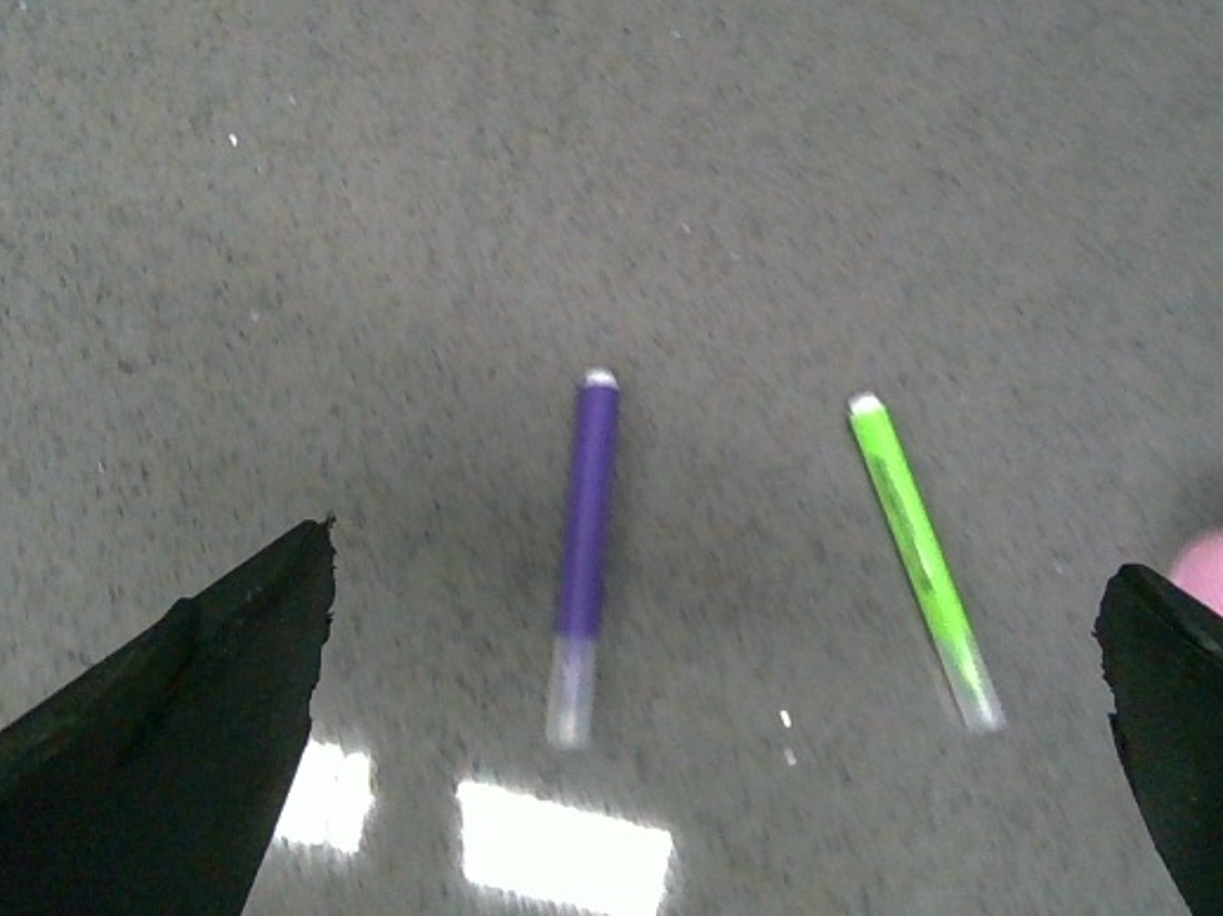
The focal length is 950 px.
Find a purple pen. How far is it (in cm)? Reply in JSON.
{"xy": [572, 681], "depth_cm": 32.7}
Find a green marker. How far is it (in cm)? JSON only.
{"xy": [881, 449], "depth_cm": 37.0}
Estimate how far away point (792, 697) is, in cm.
34.1
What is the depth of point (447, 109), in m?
0.389
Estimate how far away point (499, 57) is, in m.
0.403
